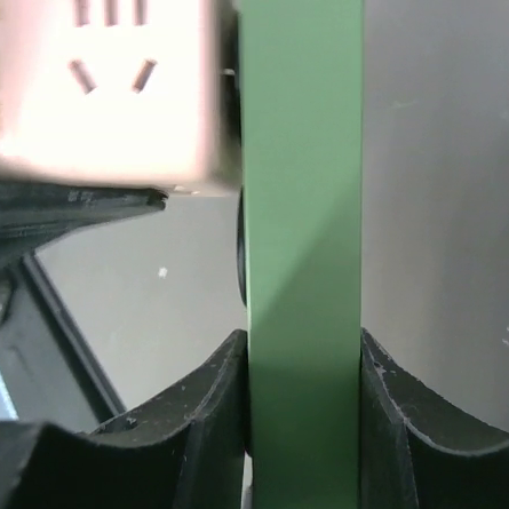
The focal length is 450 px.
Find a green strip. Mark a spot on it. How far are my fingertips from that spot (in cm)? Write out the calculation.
Where the fingertips would meet: pixel (303, 339), depth: about 14.9 cm
Green strip: pixel (300, 46), depth: about 10.3 cm
Forward = object depth - fingertip depth = 10.3 - 14.9 = -4.6 cm
Right of the fingertips: about 0.0 cm
Down from the fingertips: about -7.4 cm
Total distance = sqrt(forward^2 + right^2 + down^2) = sqrt((-4.6)^2 + 0.0^2 + (-7.4)^2) = 8.7 cm
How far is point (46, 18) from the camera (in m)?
0.099
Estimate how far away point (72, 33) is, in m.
0.099
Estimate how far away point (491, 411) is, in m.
0.193
